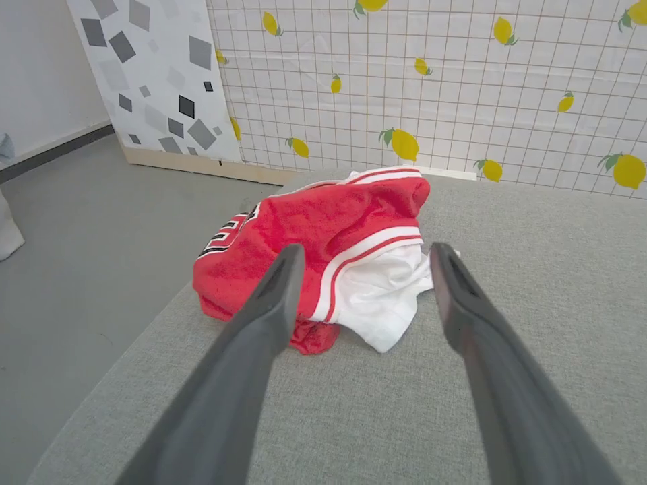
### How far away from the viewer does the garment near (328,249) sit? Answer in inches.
Roughly 10.4 inches.

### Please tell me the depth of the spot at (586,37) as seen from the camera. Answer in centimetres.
I'd say 65.0 centimetres.

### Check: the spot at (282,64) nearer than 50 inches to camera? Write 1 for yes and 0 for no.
1

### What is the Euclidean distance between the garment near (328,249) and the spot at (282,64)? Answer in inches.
Roughly 33.9 inches in a straight line.

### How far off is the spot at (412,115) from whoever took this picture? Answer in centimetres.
The camera is 89.6 centimetres from the spot at (412,115).

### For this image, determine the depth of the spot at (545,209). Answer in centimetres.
37.0 centimetres from the camera.

